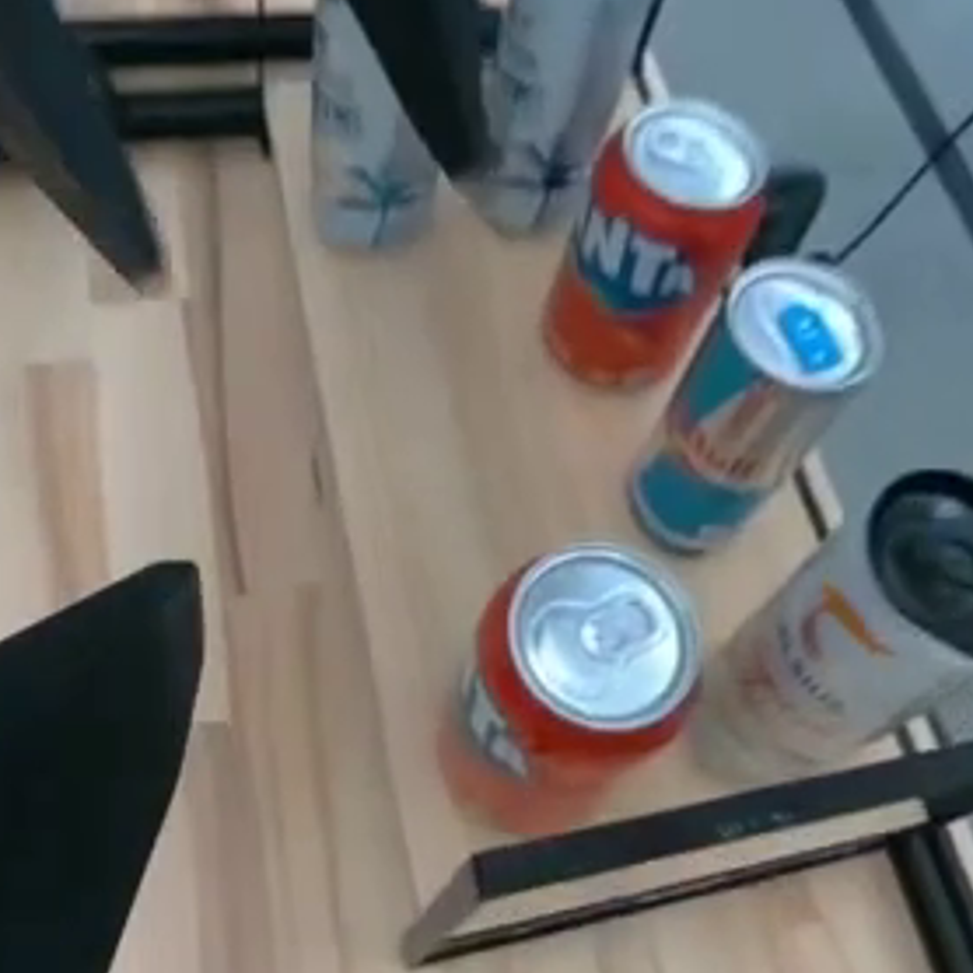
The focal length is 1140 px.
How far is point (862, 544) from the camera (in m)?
0.308
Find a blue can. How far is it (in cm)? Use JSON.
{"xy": [782, 365], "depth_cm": 36.1}
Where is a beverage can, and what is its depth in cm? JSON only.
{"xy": [852, 649], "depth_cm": 31.7}
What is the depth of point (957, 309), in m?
1.805
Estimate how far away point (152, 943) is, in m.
0.404
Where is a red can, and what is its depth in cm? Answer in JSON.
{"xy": [666, 225], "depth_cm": 41.1}
